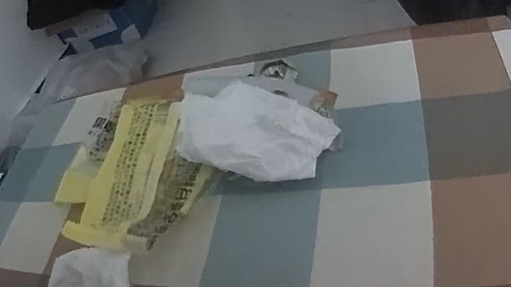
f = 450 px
Would a gripper moving from the wrappers to the tissue need to go rightward in the frame?
Answer: yes
From the camera's view, would pushing the tissue on its left side make it slide toward the wrappers?
Answer: no
If the box at (x=129, y=18) were dragged vertically to the bottom of the photo, would the bottom-right quarter contain it?
Answer: no
To centre the box at (x=129, y=18), which direction would be productive to pan, right or left?
Answer: left
